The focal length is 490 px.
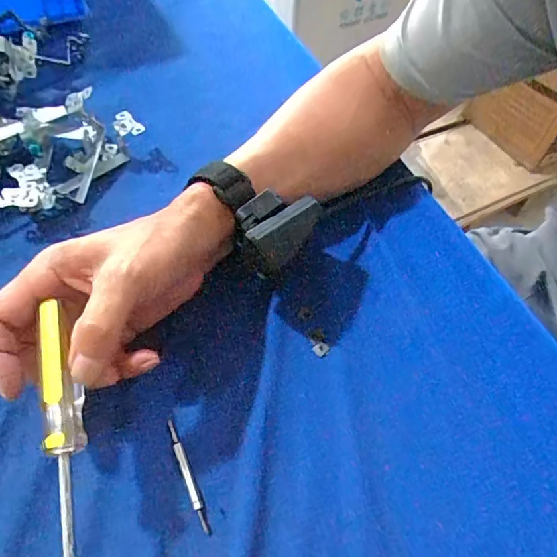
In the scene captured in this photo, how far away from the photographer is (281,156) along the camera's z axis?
364mm

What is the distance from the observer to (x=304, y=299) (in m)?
0.36

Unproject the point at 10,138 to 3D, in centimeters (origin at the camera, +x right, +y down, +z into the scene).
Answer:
(-21.2, -11.1, 38.8)

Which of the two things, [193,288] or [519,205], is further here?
[519,205]

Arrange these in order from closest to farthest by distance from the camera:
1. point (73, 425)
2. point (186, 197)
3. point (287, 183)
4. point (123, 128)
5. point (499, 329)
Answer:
point (73, 425) < point (186, 197) < point (287, 183) < point (123, 128) < point (499, 329)

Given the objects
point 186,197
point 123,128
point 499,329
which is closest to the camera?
point 186,197

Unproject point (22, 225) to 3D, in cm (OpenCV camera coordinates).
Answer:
(-20.1, -4.2, 38.4)

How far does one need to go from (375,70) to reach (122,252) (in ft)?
0.80

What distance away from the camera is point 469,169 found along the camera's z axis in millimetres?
1336

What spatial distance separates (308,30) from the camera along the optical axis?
1.22m

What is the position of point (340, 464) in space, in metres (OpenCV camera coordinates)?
(0.046, 0.138, 0.363)

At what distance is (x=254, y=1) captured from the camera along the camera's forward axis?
2.045 ft

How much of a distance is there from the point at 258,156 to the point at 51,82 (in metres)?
0.25

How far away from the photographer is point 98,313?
253 mm

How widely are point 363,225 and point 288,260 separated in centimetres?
8.0

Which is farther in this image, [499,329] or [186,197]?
[499,329]

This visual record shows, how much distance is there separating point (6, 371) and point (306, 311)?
19.5 centimetres

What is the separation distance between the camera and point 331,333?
14.35 inches

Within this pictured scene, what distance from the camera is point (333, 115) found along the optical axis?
0.38 metres

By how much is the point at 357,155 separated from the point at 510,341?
233 mm

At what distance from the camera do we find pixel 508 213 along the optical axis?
1.29 meters

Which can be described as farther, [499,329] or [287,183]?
[499,329]

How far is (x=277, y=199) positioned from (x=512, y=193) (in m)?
1.19
